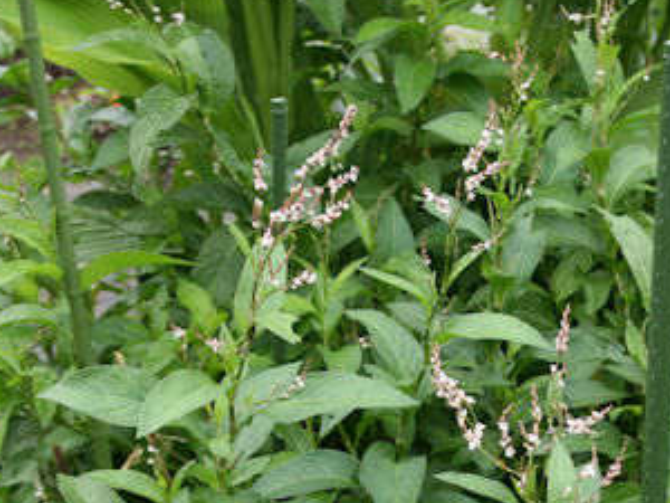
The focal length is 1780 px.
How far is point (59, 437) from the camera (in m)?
1.61
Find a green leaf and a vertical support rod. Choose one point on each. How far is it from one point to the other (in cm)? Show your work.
Green leaf: pixel (336, 396), depth ≈ 126.8 cm
Vertical support rod: pixel (664, 349), depth ≈ 118.0 cm
Offset in the image plane ≈ 22.0 cm
Depth offset = 126.8 - 118.0 = 8.8 cm
Straight-line distance = sqrt(offset in the image plane^2 + depth offset^2) = sqrt(22.0^2 + 8.8^2) = 23.7 cm
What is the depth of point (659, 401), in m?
1.20
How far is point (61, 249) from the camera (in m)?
1.60
